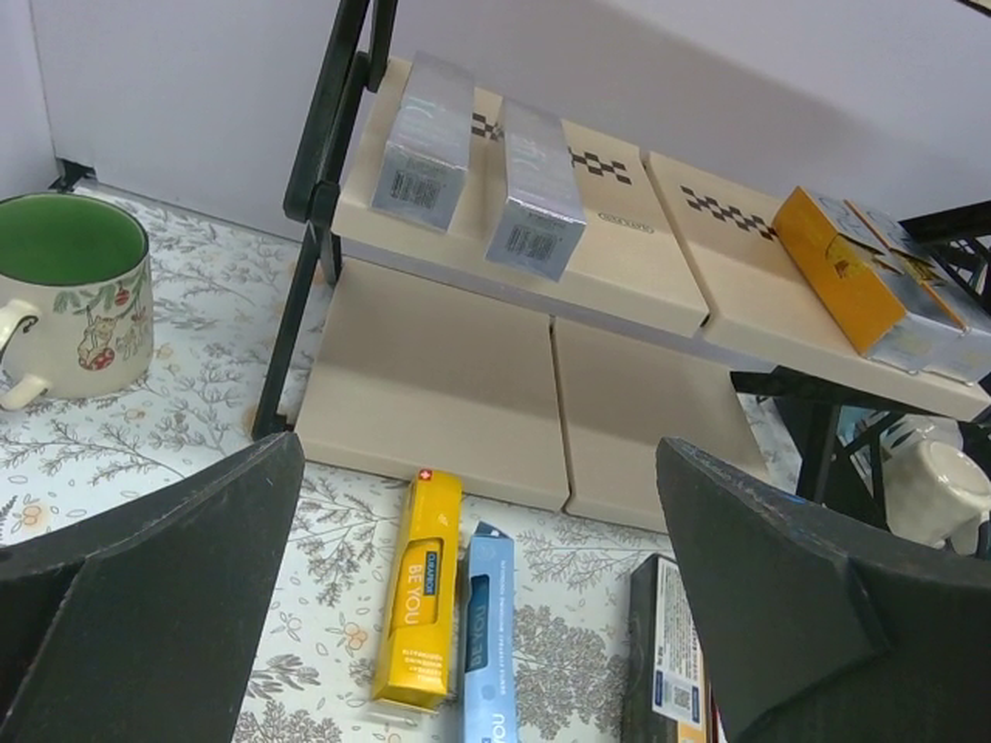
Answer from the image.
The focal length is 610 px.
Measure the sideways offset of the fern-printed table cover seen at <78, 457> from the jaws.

left 27.9 cm

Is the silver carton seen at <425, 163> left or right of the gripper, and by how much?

left 2.9 cm

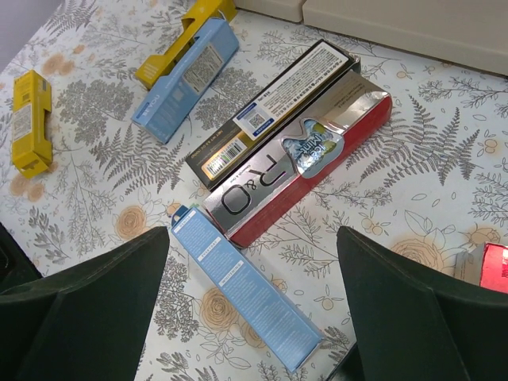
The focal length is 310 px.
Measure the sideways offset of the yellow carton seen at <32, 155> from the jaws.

left 29.1 cm

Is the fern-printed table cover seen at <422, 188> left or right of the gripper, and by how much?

right 14.7 cm

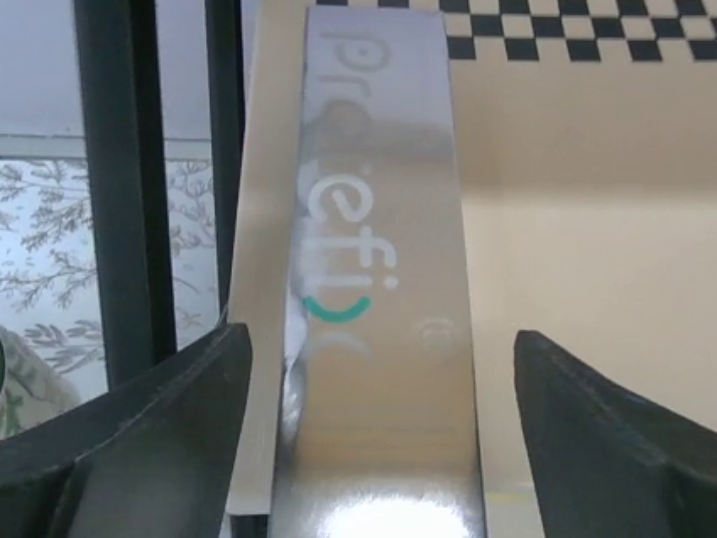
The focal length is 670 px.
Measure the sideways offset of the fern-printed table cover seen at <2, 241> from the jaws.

left 26.8 cm

